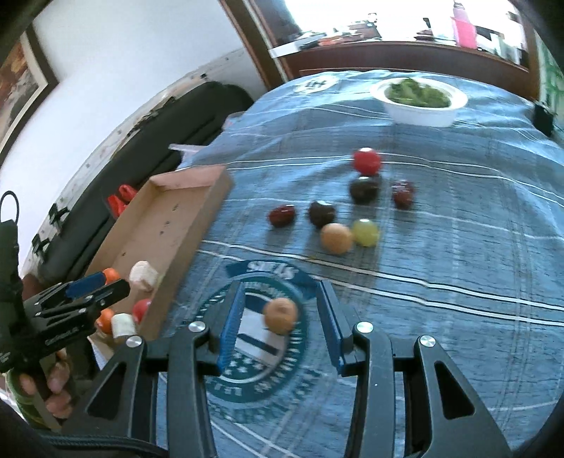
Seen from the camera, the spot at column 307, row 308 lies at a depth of 165 millimeters.
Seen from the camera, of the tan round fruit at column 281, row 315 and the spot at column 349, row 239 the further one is the spot at column 349, row 239.
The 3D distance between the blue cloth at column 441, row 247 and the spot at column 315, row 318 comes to 121 millimeters.
